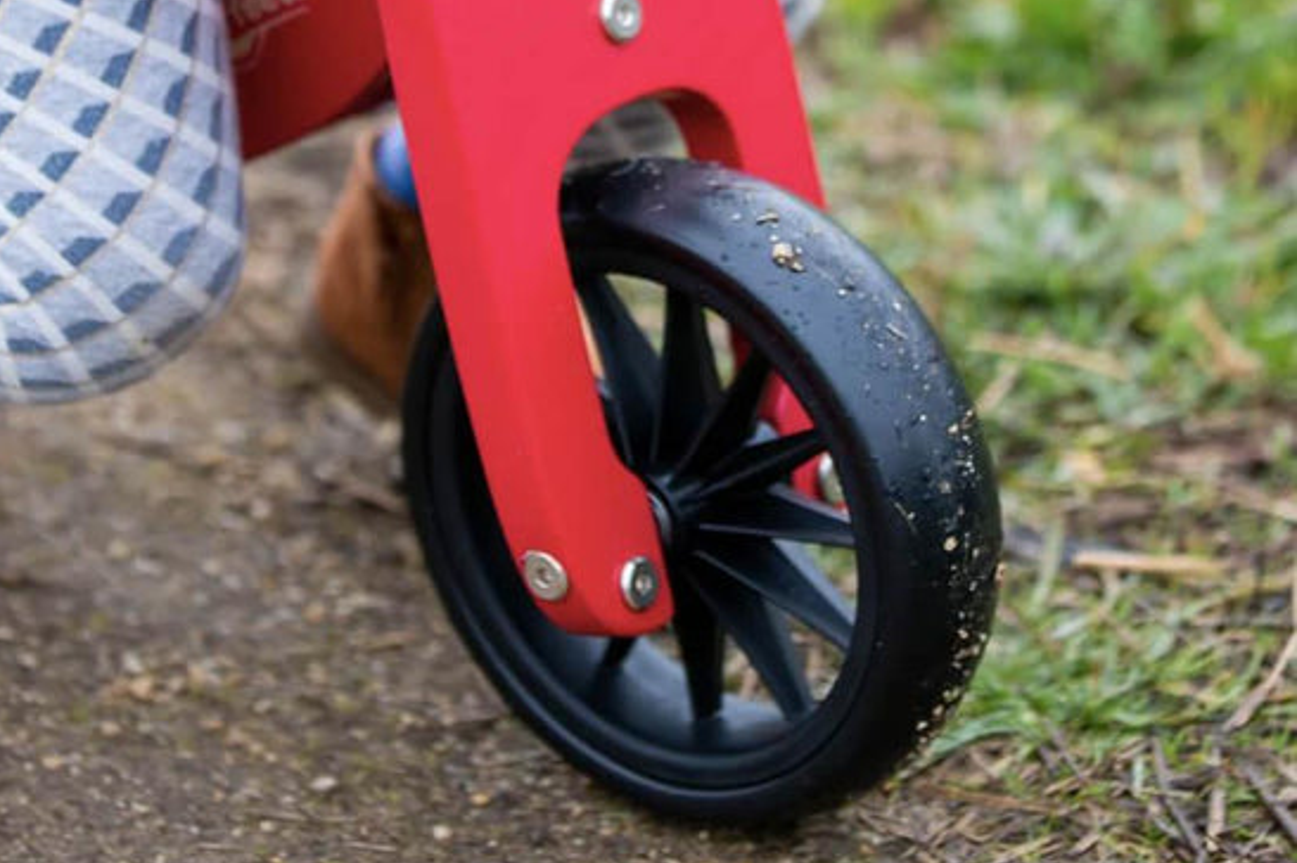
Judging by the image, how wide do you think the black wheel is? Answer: 174 millimeters.
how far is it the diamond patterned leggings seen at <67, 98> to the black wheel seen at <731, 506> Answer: 208 millimeters.
